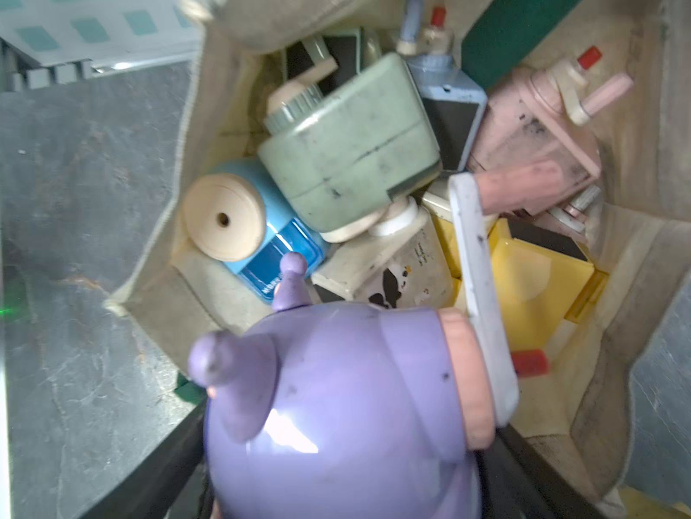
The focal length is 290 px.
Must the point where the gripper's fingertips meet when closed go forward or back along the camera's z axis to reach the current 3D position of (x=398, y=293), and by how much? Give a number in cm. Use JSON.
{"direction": "forward", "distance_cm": 7.4}

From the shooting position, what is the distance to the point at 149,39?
1.279 feet

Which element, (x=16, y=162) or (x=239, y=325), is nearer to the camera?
(x=239, y=325)

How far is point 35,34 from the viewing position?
1.135 ft

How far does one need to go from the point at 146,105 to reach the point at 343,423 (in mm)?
396

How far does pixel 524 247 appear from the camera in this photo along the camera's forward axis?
0.172 meters

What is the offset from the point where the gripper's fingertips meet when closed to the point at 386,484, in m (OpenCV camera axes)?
(0.008, -0.003, -0.032)

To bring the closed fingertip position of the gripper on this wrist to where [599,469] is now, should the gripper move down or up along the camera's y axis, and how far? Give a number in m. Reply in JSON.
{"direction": "down", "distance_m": 0.035}

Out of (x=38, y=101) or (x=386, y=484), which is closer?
(x=386, y=484)

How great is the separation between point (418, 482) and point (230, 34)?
13.7 cm

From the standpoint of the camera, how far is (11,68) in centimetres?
34.1

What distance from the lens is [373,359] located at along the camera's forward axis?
70mm

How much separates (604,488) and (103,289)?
0.376 metres

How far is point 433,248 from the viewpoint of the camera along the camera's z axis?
0.185 meters

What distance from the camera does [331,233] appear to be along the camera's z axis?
0.541ft

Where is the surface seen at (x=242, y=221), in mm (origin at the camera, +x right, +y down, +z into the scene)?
(-58, -20, 164)

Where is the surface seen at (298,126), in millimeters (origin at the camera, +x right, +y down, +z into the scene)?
(-22, -58, 134)

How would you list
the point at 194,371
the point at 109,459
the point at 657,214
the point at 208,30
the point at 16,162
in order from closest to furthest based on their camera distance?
the point at 194,371
the point at 208,30
the point at 657,214
the point at 109,459
the point at 16,162

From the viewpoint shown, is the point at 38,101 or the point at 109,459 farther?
the point at 38,101

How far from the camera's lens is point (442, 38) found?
0.191 meters

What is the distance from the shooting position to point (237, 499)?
69mm

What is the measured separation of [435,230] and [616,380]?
10.8 cm

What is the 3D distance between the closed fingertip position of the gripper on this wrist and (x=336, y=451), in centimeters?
3.4

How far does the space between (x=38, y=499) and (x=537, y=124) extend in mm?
457

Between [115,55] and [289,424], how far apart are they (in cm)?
52.0

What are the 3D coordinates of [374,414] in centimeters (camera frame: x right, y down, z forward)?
(0.7, 3.2, 6.5)

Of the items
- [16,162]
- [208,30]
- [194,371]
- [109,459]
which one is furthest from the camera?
[16,162]
